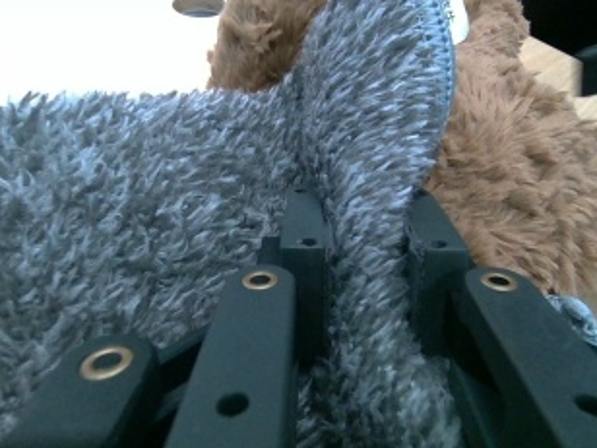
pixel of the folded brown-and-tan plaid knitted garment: Not visible
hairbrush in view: No
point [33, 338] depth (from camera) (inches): 4.2
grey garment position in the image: [113, 216]
